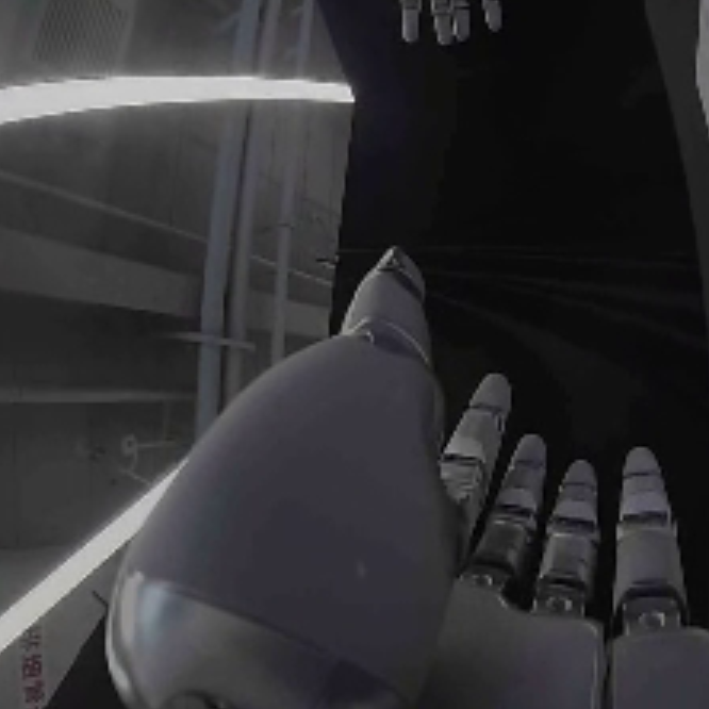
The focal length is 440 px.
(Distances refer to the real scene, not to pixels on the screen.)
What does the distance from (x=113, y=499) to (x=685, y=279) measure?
2.775 meters

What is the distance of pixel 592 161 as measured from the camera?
112.6 cm

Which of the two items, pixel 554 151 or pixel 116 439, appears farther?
pixel 116 439

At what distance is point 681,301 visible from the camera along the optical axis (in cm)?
90.1

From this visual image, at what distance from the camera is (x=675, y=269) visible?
3.107 feet

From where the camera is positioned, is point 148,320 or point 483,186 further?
point 148,320

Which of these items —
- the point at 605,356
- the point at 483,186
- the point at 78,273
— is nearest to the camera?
the point at 605,356

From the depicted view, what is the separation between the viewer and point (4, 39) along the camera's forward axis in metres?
1.543

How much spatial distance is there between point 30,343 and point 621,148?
2.525 m

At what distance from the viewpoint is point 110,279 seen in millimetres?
2068

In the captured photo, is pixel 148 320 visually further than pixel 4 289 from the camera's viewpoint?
Yes

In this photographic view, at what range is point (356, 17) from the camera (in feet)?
4.803

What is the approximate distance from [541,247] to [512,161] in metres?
0.266

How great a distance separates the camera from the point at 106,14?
1945 millimetres

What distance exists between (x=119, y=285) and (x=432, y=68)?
5.739 ft

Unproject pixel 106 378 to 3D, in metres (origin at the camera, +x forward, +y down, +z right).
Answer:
(2.154, 0.117, -1.331)

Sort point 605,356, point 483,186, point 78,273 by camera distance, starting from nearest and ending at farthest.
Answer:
1. point 605,356
2. point 483,186
3. point 78,273

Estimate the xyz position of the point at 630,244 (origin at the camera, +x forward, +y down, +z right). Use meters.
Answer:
(1.043, -0.235, 0.760)

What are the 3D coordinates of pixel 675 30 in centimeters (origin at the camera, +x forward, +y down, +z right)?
(34.4, -28.0, 35.0)

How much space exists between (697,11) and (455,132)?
1.294 meters

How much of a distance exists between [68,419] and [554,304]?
234.9 cm

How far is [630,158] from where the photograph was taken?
104.4 cm

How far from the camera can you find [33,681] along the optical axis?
6.438 ft
